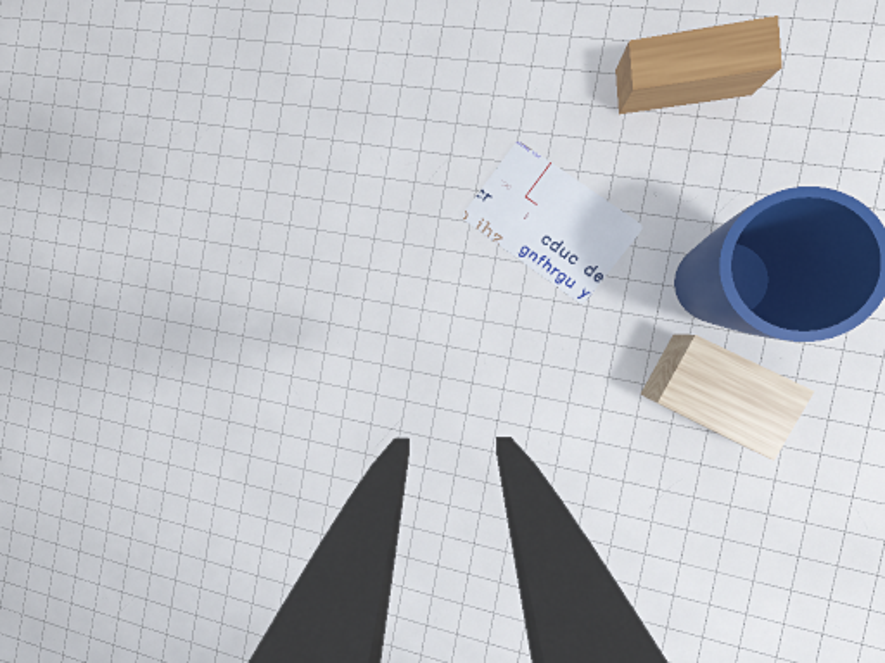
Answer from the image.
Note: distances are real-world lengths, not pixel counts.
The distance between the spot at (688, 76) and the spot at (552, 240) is 0.098 m.
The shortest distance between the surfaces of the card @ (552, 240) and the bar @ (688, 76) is 0.042 m.
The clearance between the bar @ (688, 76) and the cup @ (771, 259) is 0.071 m.
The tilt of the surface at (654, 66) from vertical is 90 deg.
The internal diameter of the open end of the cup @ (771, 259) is 0.052 m.
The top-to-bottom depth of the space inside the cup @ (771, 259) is 0.051 m.
